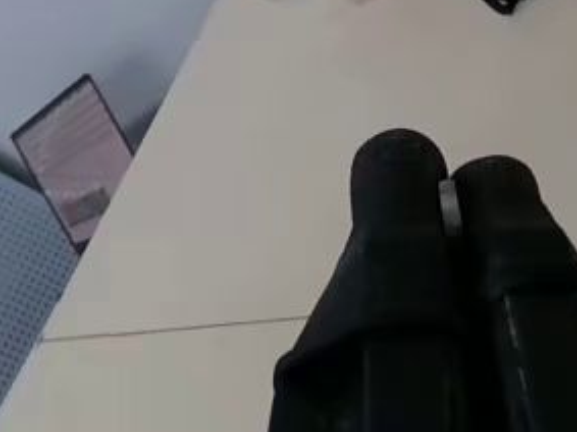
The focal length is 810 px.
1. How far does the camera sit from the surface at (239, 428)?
37.4 centimetres
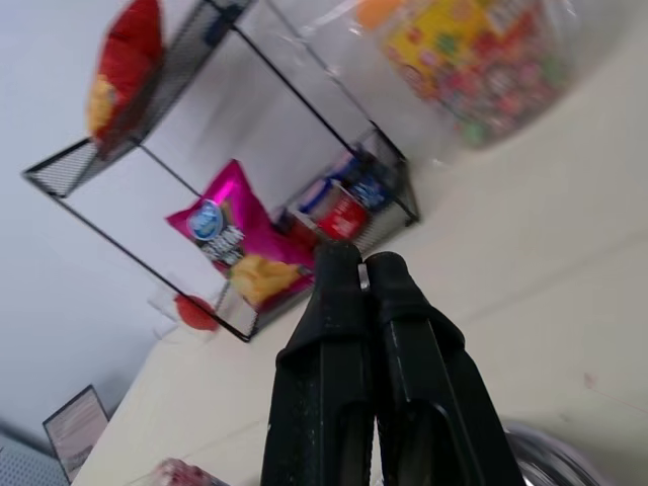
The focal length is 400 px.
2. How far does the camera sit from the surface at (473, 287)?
31.4 centimetres
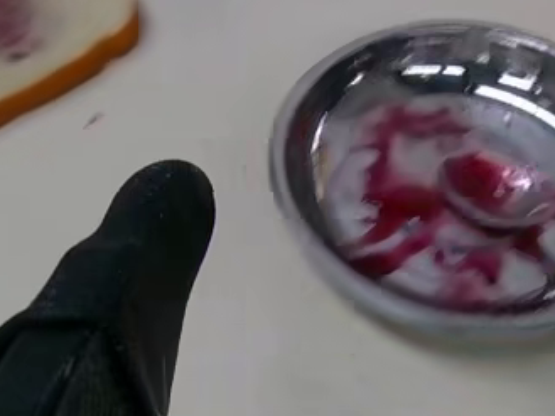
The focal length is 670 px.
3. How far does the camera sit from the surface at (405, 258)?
21.9 centimetres
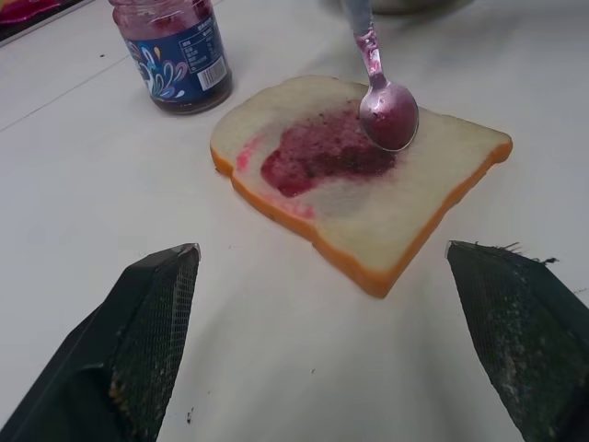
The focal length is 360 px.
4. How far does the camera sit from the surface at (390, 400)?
12.4 centimetres
